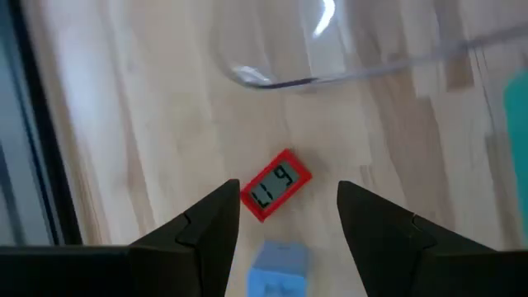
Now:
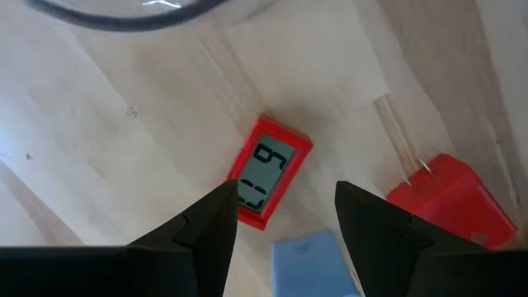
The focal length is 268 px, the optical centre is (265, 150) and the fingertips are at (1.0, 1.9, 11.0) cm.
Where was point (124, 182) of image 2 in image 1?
[189, 162]
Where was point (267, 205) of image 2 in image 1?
[270, 206]
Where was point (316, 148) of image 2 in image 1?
[313, 181]
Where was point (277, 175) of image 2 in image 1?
[283, 189]
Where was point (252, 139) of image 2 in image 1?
[275, 161]
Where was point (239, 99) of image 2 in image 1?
[277, 136]
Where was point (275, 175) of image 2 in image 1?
[282, 188]
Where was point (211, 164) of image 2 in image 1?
[245, 169]
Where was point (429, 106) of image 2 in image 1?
[397, 181]
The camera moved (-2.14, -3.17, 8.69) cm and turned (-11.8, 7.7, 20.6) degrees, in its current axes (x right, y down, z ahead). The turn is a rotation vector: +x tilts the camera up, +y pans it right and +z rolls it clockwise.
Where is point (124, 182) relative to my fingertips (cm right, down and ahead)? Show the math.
Same point in image 1: (189, 162)
Lens distortion: small
With the camera's turn undone = (189, 162) rotated by (11.8, -7.7, -20.6) degrees = (148, 141)
Parallax in y = 141 − 182 = -41 px
Pixels from centre = 141 − 150 = -9 px
Depth = (focal length × move down − pixels from centre × move ahead) ÷ parallax = (268 × (-3.17) − (-9) × 8.69) ÷ (-41) = (-849.56 − (-78.21)) ÷ (-41) = -771.35 ÷ (-41) = 18.8 cm
Right of the camera = (x − centre x) × depth ÷ focal length = (124 − 265) × 18.8 ÷ 268 = -9.9 cm
Down from the camera = (y − centre y) × depth ÷ focal length = (182 − 150) × 18.8 ÷ 268 = 2.2 cm
From the fingertips = (right, down, depth) − fingertips = (-9.9, 2.2, 18.8) − (1.0, 1.9, 11.0) = (-10.9, 0.3, 7.8) cm
Between the fingers? no
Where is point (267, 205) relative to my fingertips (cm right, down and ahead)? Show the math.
Same point in image 1: (270, 206)
Lens distortion: small
With the camera's turn undone = (270, 206) rotated by (11.8, -7.7, -20.6) degrees = (244, 152)
Parallax in y = 152 − 205 = -53 px
Pixels from centre = 152 − 150 = 2 px
Depth = (focal length × move down − pixels from centre × move ahead) ÷ parallax = (268 × (-3.17) − 2 × 8.69) ÷ (-53) = (-849.56 − 17.38) ÷ (-53) = -866.94 ÷ (-53) = 16.4 cm
Right of the camera = (x − centre x) × depth ÷ focal length = (267 − 265) × 16.4 ÷ 268 = 0.1 cm
Down from the camera = (y − centre y) × depth ÷ focal length = (205 − 150) × 16.4 ÷ 268 = 3.4 cm
From the fingertips = (right, down, depth) − fingertips = (0.1, 3.4, 16.4) − (1.0, 1.9, 11.0) = (-0.9, 1.5, 5.4) cm
Between the fingers? no
